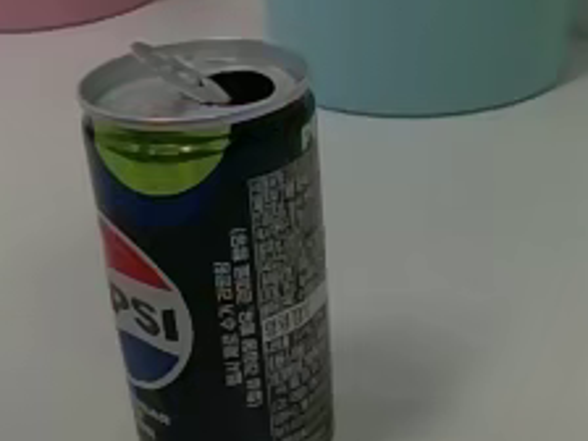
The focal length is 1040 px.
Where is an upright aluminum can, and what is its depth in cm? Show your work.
Location: (211, 269)
Endpoints: (105, 277), (325, 261)
Apparent size = √((325 - 105)² + (277 - 261)²) = 221 px
Real size ≈ 5.2 cm
Depth = focal length × real size / apparent size = 1040 × 5.2 / 221 = 24.5 cm
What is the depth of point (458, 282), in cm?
34.6
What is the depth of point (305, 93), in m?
0.225
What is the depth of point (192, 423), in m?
0.249
